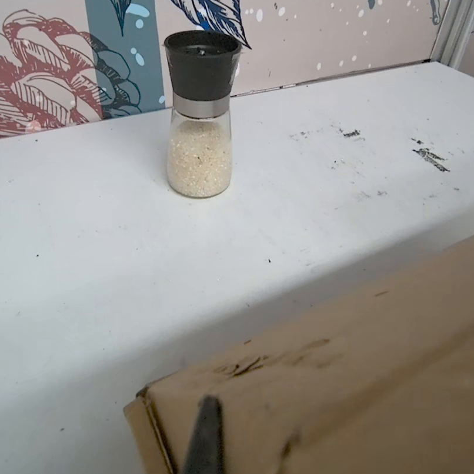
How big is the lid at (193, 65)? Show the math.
True size ≈ 5.3 cm
Edges: (168, 64), (236, 67)
Apparent size = √((236 - 168)² + (67 - 64)²) = 68 px
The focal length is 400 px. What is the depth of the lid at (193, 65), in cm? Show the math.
Distance from the camera = focal length × true size / apparent size = 400 × 5.3 / 68 = 31.2 cm
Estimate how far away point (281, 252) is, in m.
0.326
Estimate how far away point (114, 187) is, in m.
0.380
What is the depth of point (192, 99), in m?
0.323
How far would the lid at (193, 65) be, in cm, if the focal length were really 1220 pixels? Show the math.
Distance from the camera = focal length × true size / apparent size = 1220 × 5.3 / 68 = 95.1 cm
